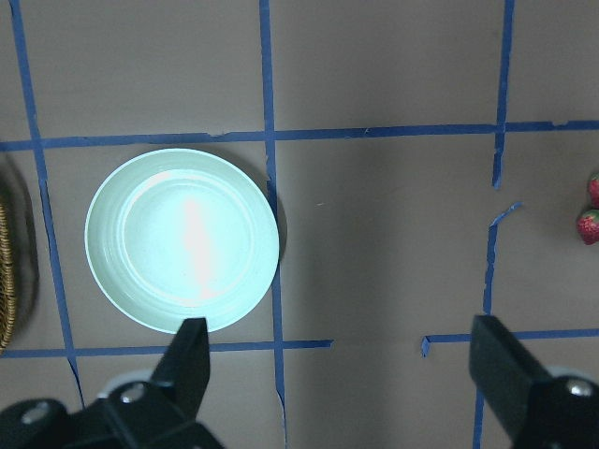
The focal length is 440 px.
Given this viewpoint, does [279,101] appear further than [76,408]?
No

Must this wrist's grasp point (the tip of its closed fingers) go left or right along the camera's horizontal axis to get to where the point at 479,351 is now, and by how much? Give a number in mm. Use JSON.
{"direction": "right", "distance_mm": 44}

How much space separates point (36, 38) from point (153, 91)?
117mm

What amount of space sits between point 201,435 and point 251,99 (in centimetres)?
38.6

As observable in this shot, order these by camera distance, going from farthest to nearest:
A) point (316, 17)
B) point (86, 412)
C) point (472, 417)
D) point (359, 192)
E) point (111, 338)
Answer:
1. point (472, 417)
2. point (111, 338)
3. point (359, 192)
4. point (316, 17)
5. point (86, 412)

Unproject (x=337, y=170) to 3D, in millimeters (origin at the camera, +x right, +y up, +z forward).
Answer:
(31, 53, 448)

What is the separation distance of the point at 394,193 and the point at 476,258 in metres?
0.118

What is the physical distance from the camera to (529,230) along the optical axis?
0.469 m

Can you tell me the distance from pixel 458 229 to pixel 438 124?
113 millimetres

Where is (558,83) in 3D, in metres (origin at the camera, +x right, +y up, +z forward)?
(0.250, 0.138, 0.434)

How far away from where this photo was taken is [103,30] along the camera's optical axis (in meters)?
0.413

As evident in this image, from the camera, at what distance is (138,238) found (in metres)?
0.452

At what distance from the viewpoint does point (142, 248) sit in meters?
0.455

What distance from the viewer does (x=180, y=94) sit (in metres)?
0.428

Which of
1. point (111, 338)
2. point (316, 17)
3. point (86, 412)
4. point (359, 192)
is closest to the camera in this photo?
point (86, 412)

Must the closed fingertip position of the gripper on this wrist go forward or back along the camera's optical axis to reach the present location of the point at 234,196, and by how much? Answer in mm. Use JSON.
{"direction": "forward", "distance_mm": 282}

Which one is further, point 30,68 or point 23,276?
point 23,276

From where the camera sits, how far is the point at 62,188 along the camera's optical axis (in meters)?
0.447

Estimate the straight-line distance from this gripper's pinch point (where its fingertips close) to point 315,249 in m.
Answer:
0.308

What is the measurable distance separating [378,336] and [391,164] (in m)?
0.193

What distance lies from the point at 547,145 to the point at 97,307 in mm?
505

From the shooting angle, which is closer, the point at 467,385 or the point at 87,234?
the point at 87,234

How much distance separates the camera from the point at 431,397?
0.514 metres

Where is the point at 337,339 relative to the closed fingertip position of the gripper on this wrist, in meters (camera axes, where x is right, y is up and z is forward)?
(0.023, -0.092, 0.334)

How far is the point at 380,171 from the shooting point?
449 millimetres

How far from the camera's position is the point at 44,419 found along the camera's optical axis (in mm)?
93

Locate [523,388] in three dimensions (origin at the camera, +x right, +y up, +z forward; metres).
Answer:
(0.055, -0.042, 0.111)
